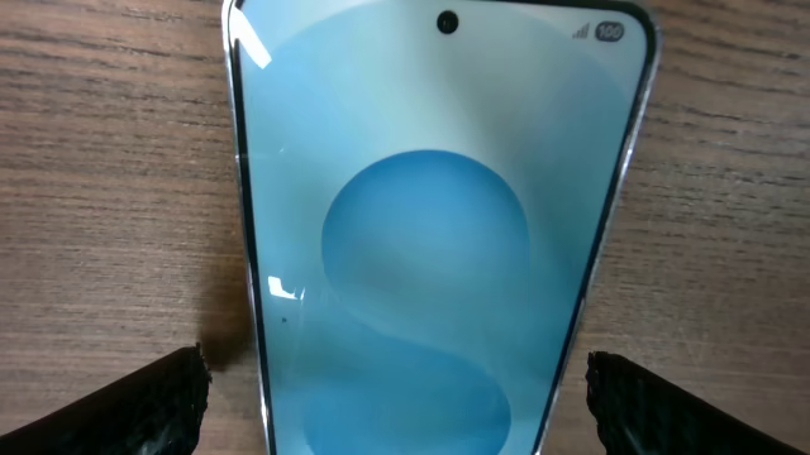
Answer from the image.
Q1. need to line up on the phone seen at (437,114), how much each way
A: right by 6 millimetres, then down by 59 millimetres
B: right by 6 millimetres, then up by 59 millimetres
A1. B

